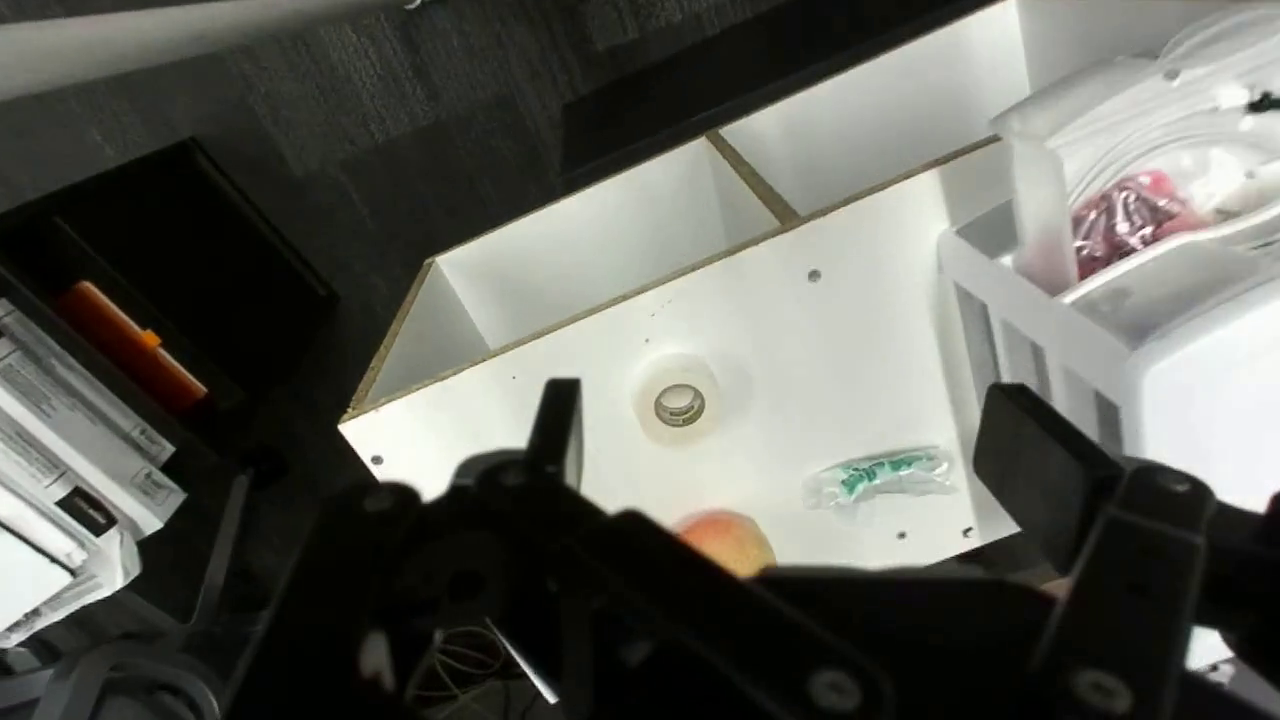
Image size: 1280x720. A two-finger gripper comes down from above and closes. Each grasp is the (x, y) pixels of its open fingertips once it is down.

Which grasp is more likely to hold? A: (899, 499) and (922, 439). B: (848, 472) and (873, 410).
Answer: A

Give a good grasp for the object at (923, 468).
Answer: [[821, 481], [952, 456]]

